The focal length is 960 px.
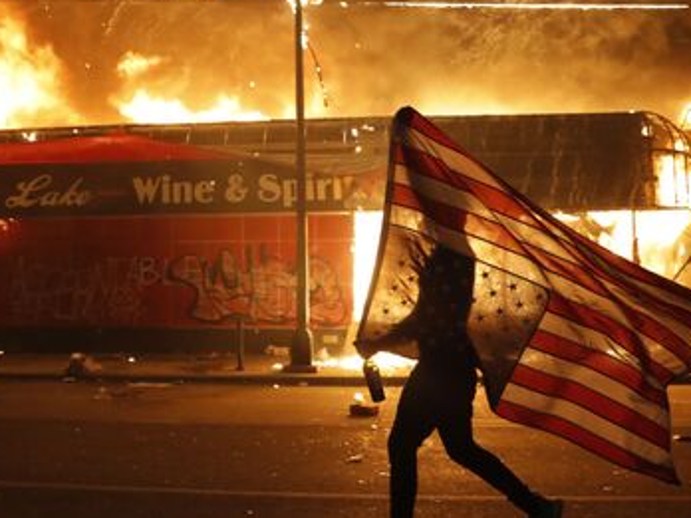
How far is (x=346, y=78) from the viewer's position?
2546 cm

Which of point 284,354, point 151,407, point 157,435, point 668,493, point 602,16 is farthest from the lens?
point 602,16

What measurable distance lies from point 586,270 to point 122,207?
15475mm

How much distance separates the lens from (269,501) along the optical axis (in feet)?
20.8

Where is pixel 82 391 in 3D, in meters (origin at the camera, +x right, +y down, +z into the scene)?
(-3.75, 1.90, 13.60)

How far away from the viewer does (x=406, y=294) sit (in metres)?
4.78

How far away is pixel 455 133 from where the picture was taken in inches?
780

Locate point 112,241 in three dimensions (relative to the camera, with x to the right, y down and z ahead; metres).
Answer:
(-4.72, -0.36, 19.36)

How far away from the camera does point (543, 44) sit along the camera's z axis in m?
24.9

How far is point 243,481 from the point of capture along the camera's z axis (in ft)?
23.0

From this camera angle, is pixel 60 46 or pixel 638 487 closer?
pixel 638 487

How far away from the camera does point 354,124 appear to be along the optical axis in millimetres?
19627

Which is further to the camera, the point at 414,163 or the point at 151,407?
the point at 151,407

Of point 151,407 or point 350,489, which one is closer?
point 350,489

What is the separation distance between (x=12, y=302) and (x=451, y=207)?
16.7 m

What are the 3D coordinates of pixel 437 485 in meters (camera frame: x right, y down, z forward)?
(0.66, 1.62, 6.80)

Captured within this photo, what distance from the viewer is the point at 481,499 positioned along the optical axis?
6.34 metres

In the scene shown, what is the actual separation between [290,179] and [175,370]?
4.65 meters

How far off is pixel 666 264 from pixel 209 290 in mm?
9552

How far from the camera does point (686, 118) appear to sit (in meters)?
24.4

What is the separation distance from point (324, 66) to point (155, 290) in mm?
9140

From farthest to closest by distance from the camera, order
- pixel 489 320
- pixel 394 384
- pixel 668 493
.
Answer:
pixel 394 384 → pixel 668 493 → pixel 489 320

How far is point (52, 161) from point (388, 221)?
16158 millimetres
